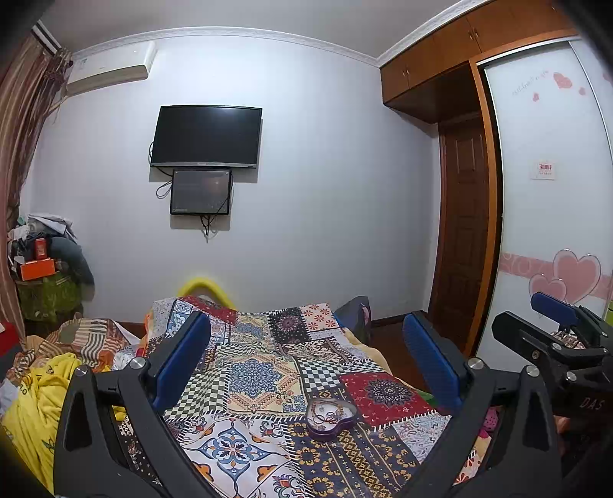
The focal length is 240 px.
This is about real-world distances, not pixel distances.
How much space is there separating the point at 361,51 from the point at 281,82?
883 millimetres

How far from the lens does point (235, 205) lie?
1.495 m

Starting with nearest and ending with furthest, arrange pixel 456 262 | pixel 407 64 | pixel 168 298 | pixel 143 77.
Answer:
pixel 168 298, pixel 143 77, pixel 407 64, pixel 456 262

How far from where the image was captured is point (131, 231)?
1.266 metres

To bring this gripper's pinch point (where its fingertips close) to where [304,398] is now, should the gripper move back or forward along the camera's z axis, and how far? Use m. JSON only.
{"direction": "forward", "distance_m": 0.305}

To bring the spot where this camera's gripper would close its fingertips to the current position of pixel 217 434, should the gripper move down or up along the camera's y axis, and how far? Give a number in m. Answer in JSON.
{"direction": "down", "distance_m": 0.270}

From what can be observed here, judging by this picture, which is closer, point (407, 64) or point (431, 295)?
point (407, 64)

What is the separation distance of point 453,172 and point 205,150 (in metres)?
2.085

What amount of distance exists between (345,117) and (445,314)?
77.48 inches

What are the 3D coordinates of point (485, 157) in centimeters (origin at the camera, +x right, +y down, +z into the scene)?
(149.0, -74.9, 143.8)

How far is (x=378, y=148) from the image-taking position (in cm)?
179.3

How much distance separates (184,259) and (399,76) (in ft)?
7.206

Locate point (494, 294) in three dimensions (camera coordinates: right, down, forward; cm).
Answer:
(99.8, 25.5, 94.4)

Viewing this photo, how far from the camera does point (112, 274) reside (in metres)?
1.239

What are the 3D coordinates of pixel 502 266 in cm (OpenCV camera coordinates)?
(101.2, 10.3, 91.1)

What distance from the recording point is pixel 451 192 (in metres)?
1.869

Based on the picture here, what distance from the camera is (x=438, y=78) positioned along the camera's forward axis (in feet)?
3.727

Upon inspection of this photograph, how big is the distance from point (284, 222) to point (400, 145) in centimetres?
126.9

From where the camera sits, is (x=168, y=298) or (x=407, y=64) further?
(x=407, y=64)

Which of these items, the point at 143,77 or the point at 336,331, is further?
the point at 143,77

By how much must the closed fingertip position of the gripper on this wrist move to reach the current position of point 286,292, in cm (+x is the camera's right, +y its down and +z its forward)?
(-14.9, 29.6, 156.1)

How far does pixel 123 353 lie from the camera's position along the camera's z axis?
57.4 centimetres

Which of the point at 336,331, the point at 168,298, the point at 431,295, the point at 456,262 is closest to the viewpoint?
the point at 168,298

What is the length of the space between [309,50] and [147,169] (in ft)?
5.238

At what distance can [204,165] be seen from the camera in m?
1.324

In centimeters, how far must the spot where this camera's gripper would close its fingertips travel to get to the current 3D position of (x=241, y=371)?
47.1

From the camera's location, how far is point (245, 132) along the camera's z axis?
1377 millimetres
